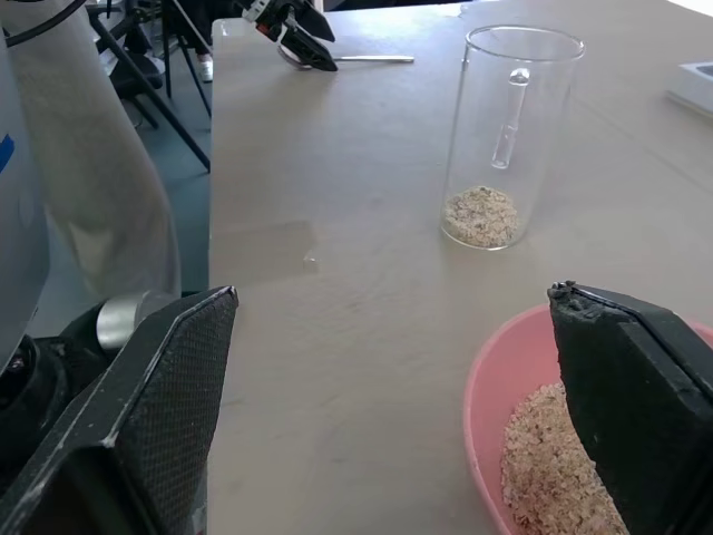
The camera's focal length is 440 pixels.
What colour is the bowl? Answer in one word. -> Pink
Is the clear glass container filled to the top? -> No, it only has a small amount of flakes at the bottom.
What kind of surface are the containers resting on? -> They are resting on a smooth, greyish table.
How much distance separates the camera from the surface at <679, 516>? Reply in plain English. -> Looks like 6 centimeters.
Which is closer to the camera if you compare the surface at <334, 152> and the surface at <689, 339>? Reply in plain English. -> The surface at <689, 339>, by the look of it.
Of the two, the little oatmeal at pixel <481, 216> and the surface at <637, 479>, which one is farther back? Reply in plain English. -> The little oatmeal at pixel <481, 216> is farther.
